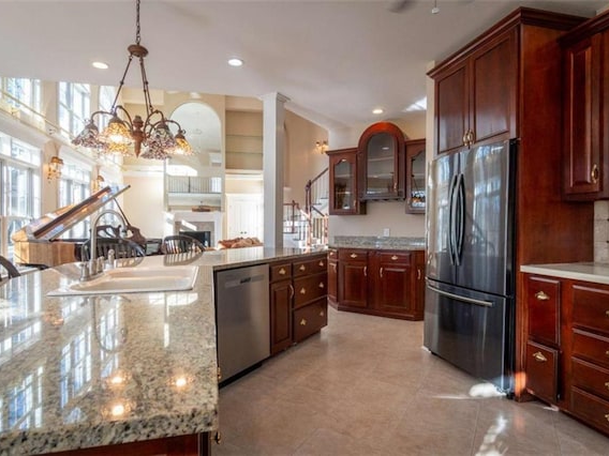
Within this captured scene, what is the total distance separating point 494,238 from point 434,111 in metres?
1.35

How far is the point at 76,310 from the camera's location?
1.11m

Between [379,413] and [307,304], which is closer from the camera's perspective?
[379,413]

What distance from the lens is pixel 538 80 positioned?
7.63 feet

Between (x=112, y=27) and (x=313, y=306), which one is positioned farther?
(x=313, y=306)

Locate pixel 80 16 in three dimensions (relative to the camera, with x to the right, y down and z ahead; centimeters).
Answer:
(-165, -156, 256)

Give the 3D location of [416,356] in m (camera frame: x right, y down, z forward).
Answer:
(0.99, 1.14, 3.09)

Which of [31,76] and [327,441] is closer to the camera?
[327,441]

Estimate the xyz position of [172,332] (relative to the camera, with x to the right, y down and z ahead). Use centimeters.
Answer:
(-34, 27, 89)

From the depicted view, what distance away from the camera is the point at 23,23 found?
105 inches

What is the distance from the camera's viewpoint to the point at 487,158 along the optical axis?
2461mm

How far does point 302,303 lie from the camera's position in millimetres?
3361

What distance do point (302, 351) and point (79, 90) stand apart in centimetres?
890

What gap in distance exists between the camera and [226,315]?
98.0 inches

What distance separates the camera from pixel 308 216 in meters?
7.56

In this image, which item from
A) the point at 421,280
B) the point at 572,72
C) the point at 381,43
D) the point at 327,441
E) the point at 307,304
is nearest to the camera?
the point at 327,441

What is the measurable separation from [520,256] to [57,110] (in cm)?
849

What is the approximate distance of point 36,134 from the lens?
614cm

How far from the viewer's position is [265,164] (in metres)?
4.21

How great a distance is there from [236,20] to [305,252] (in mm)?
2050

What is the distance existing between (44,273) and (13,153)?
5160mm

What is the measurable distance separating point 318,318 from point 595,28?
310cm

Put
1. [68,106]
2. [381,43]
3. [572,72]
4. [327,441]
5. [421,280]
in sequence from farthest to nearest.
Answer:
1. [68,106]
2. [421,280]
3. [381,43]
4. [572,72]
5. [327,441]
